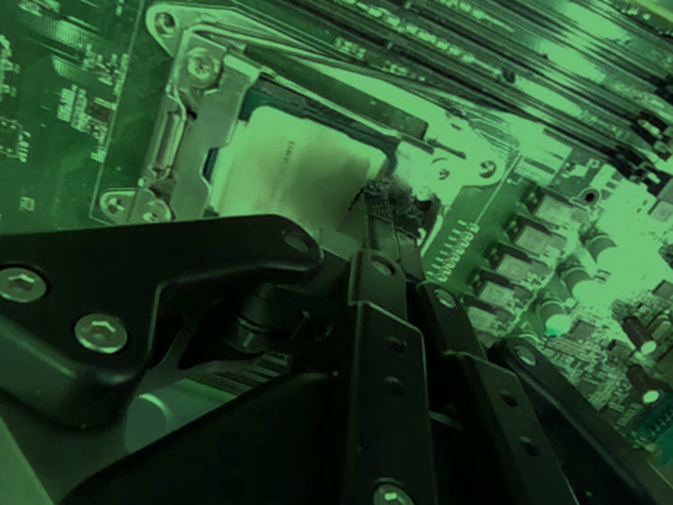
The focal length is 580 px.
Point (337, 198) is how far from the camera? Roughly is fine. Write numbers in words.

Sixteen centimetres.

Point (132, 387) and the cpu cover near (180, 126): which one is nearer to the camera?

Point (132, 387).

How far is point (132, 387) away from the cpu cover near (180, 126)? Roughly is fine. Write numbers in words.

Ten centimetres.

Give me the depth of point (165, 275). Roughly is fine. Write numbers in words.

Nine centimetres.

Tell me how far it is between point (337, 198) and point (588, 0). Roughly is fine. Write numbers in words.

Eight centimetres.

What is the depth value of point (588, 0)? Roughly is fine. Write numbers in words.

Fourteen centimetres.

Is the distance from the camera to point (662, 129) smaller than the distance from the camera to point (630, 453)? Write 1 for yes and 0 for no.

0

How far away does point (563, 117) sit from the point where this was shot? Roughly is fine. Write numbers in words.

Fifteen centimetres.

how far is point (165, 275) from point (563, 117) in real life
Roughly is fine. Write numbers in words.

Twelve centimetres.

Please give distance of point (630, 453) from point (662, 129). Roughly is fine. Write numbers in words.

Nine centimetres.

